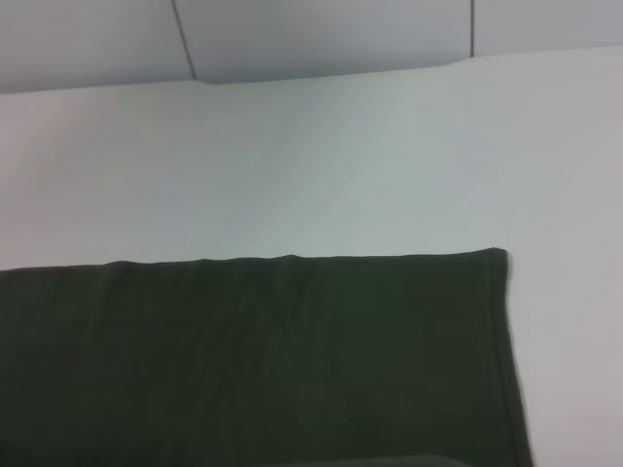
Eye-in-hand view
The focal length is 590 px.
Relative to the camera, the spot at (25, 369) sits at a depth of 446 mm.
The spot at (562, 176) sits 538 mm from the camera.
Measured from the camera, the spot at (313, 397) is 382 mm away.
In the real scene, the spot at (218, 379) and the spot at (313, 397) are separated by 70 mm, point to point.
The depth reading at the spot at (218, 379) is 406 mm.
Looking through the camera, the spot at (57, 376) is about 434 mm away.
